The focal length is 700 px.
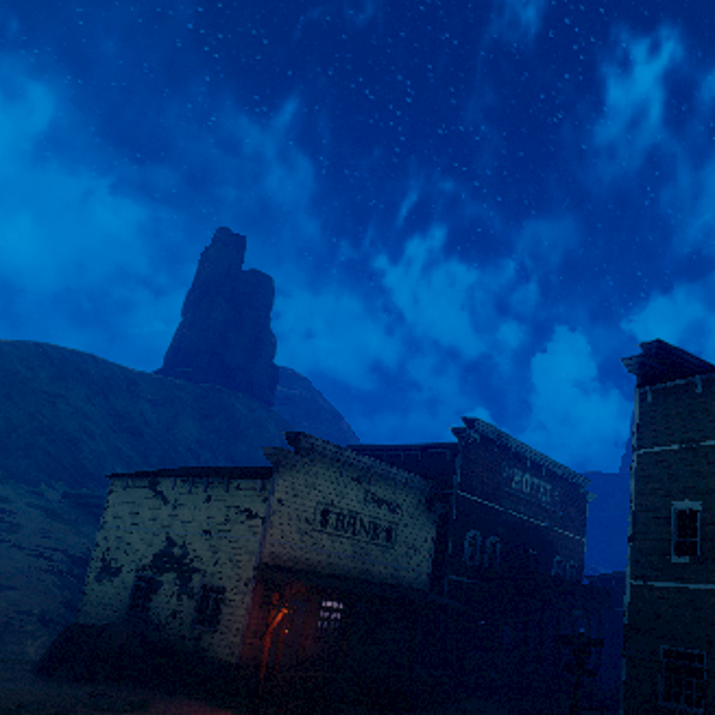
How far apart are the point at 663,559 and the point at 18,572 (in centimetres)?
3339

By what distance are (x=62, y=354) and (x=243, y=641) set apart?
6393 centimetres

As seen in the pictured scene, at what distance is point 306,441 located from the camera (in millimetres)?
25392

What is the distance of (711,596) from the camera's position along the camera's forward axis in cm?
1721

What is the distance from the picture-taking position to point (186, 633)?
24.6 meters

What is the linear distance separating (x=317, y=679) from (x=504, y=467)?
57.4 feet

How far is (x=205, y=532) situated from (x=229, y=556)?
5.66 feet

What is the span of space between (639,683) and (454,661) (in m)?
11.3

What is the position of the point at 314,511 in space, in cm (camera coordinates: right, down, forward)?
(-147, 573, 2572)

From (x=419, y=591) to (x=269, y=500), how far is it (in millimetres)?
8769

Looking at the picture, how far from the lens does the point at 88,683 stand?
2193cm

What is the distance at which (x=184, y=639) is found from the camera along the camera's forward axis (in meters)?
24.5

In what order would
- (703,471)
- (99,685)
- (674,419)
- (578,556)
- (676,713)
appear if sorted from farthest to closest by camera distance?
(578,556) → (99,685) → (674,419) → (703,471) → (676,713)

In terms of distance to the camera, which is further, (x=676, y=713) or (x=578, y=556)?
(x=578, y=556)

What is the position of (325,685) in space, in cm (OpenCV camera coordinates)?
(-98, 1087, 2259)

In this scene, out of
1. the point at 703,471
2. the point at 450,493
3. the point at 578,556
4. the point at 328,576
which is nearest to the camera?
the point at 703,471

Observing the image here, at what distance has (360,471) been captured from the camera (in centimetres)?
2783

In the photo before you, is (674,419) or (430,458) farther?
(430,458)

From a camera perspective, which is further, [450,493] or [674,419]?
[450,493]

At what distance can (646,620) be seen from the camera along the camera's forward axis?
736 inches

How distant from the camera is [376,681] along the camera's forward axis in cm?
2406

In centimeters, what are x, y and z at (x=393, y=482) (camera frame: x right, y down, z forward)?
(162, 539, 2932)

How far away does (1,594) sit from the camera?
3502cm
